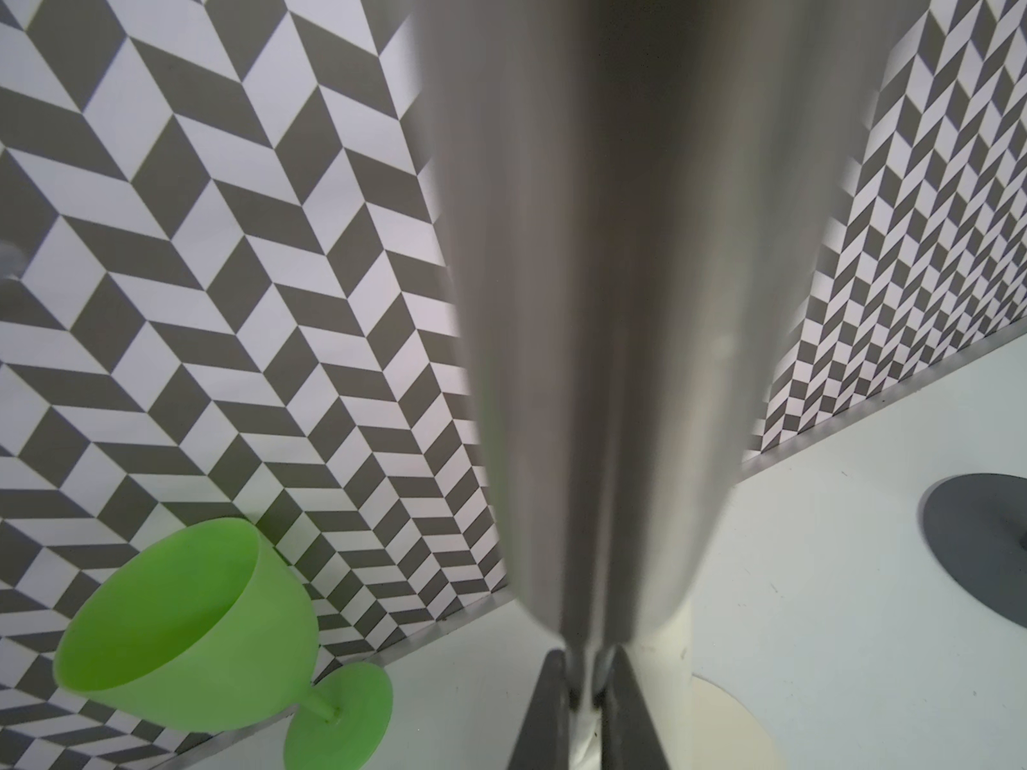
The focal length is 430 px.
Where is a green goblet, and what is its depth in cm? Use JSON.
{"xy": [182, 616], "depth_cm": 22.9}
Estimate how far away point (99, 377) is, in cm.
19.3
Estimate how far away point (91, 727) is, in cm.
29.6
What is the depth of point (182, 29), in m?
0.15
